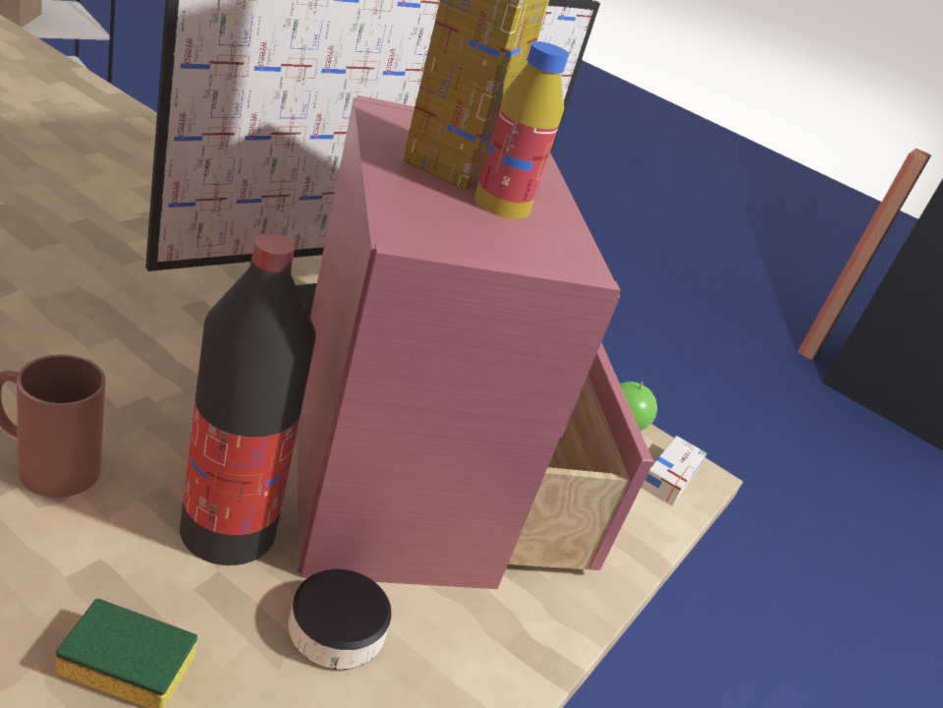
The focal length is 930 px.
[request] Let me know the depth of the bottle near (524, 134).
[reply] Around 725mm.
[request] what depth is point (329, 696) at
[reply] Around 762mm.
[request] How far does the camera sit from the sponge near (126, 654)?
[reply] Around 715mm.
